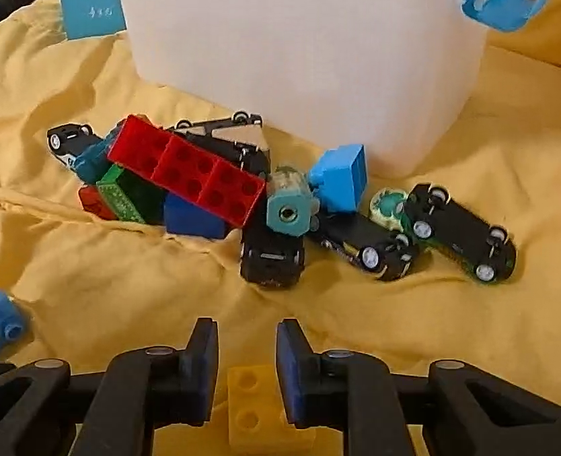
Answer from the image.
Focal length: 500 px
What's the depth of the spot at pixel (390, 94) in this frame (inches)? 10.0 in
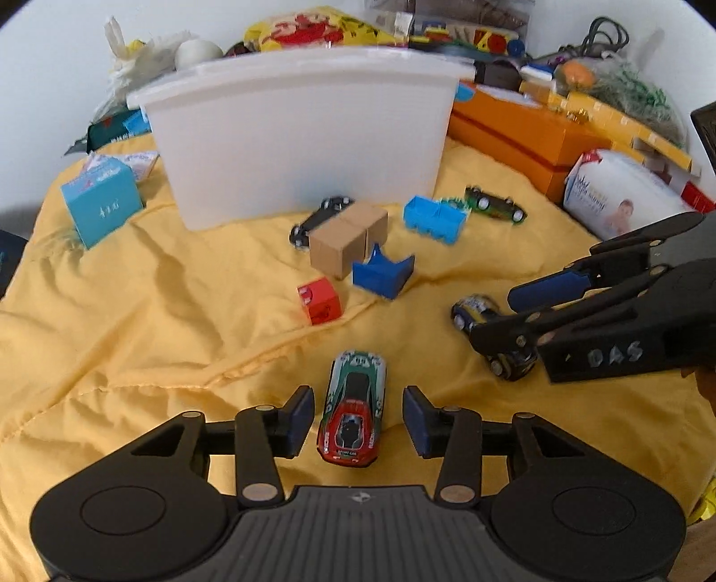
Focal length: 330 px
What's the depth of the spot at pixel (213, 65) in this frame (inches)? 10.4 in
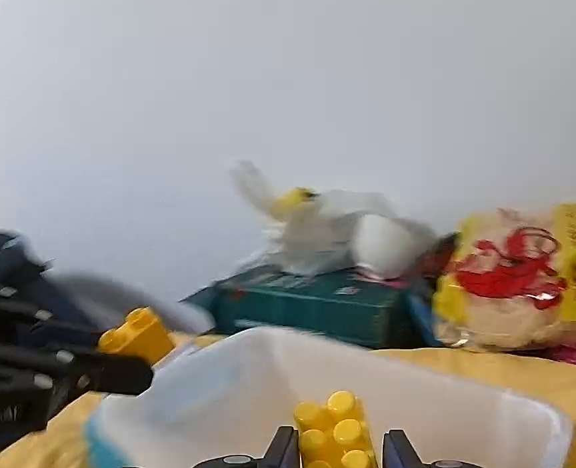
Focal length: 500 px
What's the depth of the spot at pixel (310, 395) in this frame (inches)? 15.5 in
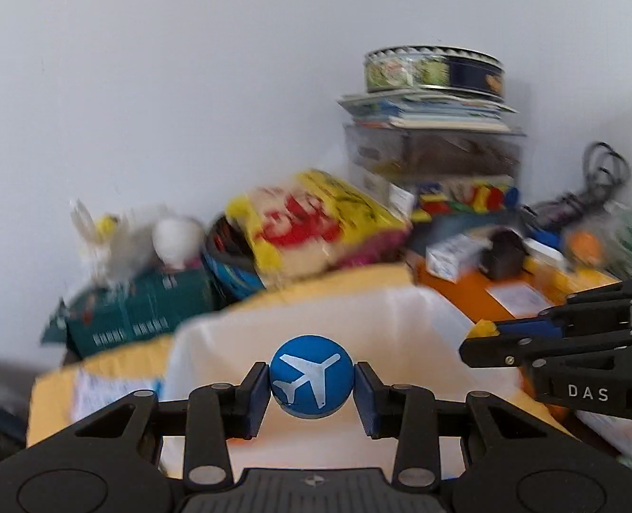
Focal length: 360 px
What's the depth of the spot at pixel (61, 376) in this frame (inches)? 15.0 in
